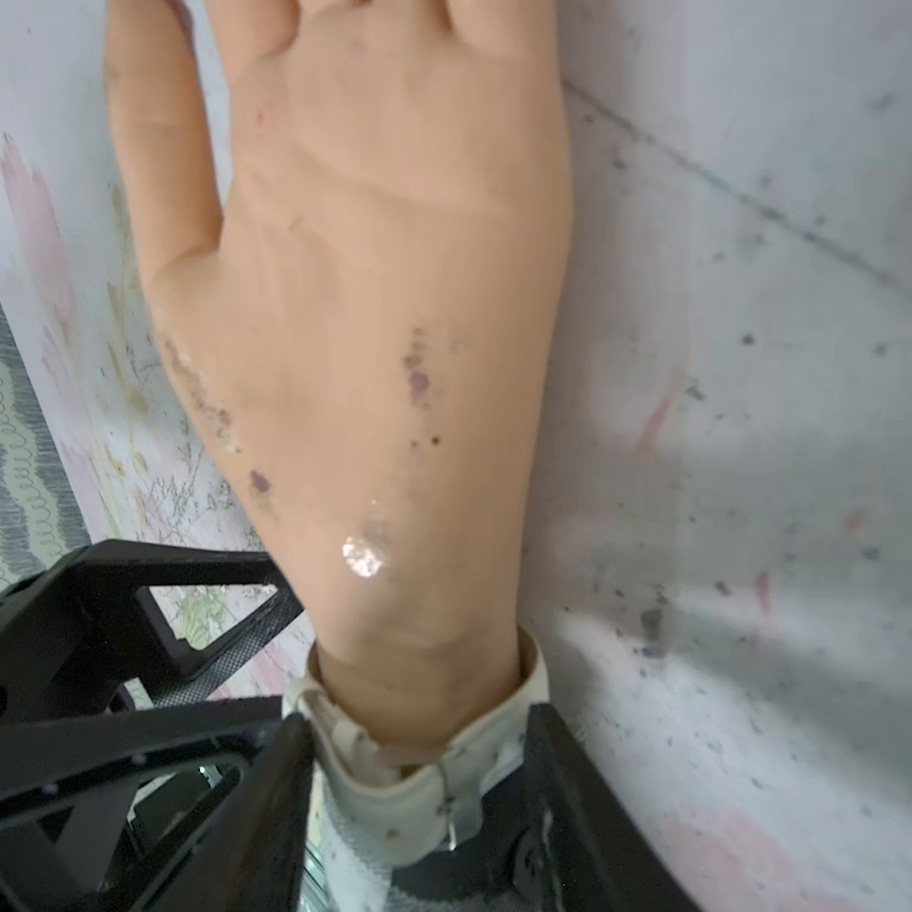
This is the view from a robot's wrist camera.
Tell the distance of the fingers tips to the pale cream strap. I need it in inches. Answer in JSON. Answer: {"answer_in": 0.4}
